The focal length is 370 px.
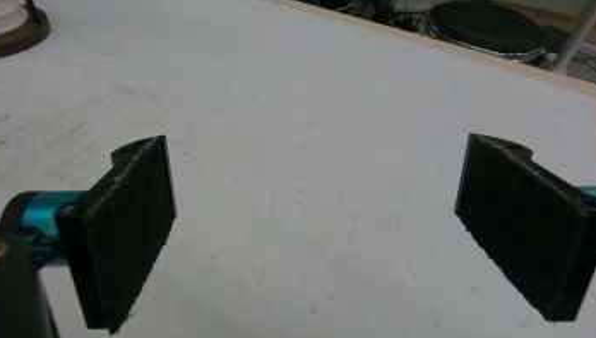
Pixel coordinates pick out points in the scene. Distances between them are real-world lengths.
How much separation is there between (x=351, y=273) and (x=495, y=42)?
957 mm

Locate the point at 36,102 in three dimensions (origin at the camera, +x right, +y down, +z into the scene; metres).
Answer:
(-0.206, -0.053, 0.285)

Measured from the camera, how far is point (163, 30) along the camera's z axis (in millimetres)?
392

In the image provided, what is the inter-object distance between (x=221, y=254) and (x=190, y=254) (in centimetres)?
1.7

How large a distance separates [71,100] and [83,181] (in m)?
0.097

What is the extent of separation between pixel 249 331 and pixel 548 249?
133 millimetres

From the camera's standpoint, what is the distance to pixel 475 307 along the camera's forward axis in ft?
0.622

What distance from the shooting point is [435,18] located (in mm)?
1027

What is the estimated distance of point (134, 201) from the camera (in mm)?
82

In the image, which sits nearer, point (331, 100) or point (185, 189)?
point (185, 189)

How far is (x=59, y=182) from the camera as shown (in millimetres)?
226

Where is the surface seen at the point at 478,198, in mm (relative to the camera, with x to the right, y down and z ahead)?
(49, 8, 103)

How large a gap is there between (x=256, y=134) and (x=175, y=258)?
114 millimetres

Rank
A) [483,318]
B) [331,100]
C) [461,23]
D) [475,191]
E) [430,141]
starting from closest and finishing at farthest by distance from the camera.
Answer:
[475,191]
[483,318]
[430,141]
[331,100]
[461,23]

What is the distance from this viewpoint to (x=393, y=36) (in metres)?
0.417

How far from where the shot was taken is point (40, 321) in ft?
0.150

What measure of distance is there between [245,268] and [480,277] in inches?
5.00

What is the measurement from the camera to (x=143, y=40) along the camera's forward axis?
37.2cm

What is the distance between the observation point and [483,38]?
950mm

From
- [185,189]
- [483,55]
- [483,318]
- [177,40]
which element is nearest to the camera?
[483,318]

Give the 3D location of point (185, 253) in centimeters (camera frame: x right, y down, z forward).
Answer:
(-6.1, 4.6, 19.9)

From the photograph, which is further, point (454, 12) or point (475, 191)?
point (454, 12)

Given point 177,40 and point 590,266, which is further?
point 177,40
